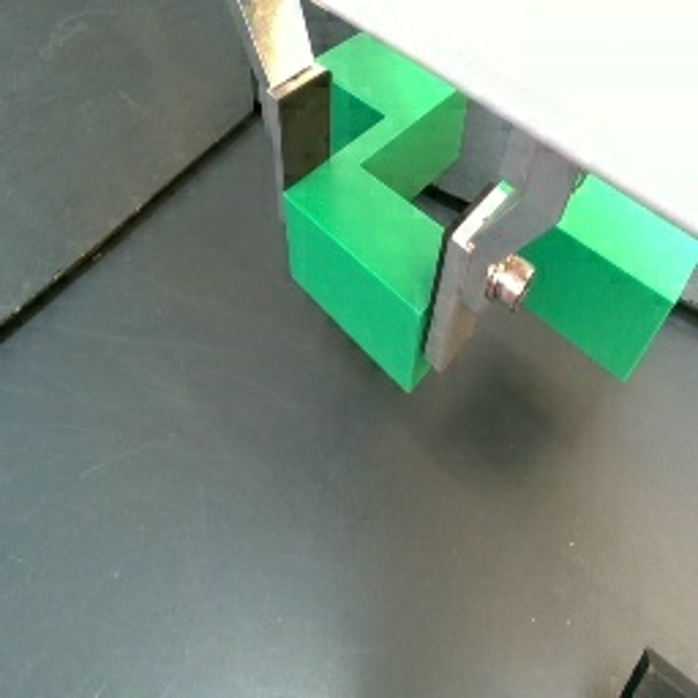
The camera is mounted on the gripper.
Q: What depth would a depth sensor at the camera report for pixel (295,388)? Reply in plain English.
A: 0.197 metres.
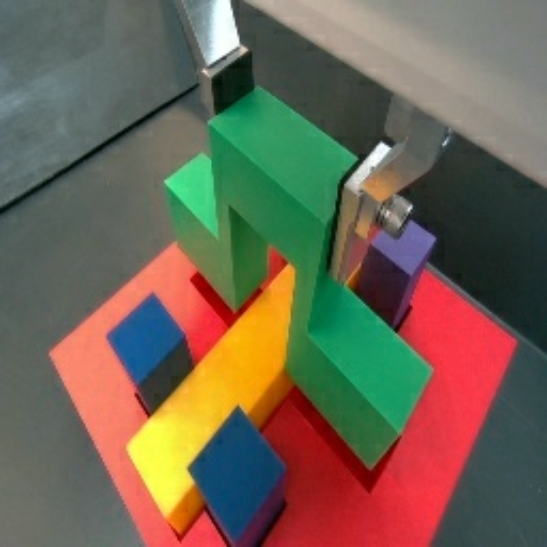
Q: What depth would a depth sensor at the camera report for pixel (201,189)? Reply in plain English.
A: 0.203 metres.
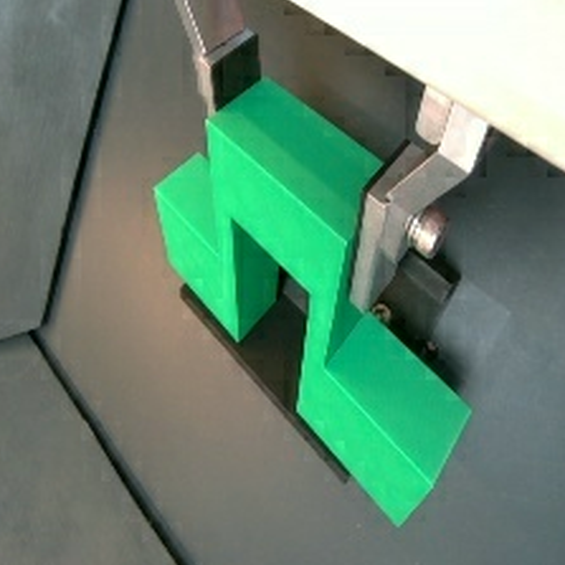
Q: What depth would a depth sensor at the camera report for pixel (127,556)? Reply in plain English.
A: 0.285 metres.
